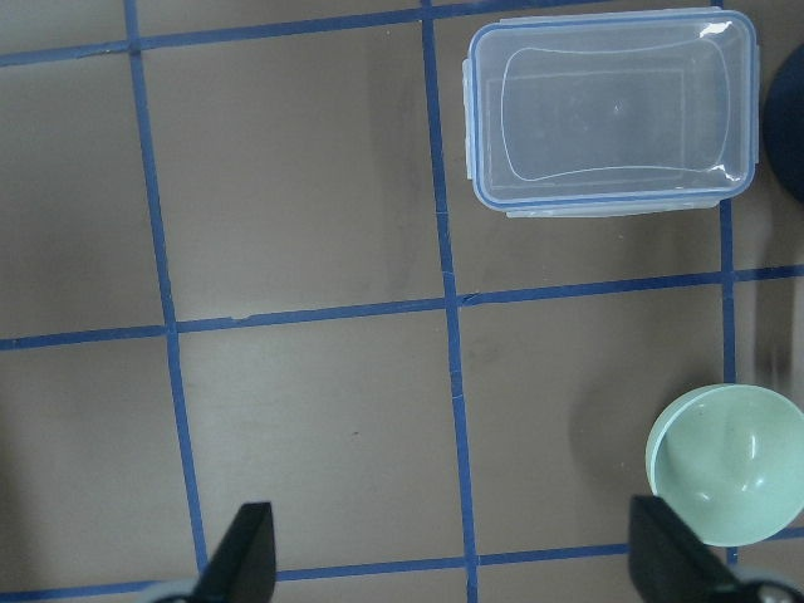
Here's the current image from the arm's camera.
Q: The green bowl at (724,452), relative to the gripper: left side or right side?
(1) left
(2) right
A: (2)
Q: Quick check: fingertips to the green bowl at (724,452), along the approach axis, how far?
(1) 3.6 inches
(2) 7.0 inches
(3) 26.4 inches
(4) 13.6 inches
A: (4)
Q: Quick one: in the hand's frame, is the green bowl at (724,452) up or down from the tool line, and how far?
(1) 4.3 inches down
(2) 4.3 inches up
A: (1)
